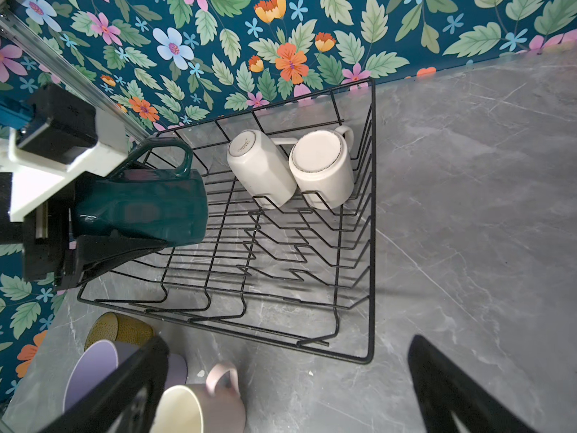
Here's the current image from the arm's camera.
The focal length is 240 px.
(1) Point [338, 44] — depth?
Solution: 17.4 in
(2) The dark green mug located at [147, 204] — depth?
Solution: 8.1 in
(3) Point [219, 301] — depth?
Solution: 16.3 in
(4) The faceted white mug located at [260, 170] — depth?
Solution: 13.6 in
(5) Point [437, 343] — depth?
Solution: 11.2 in
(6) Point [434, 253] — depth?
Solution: 12.8 in
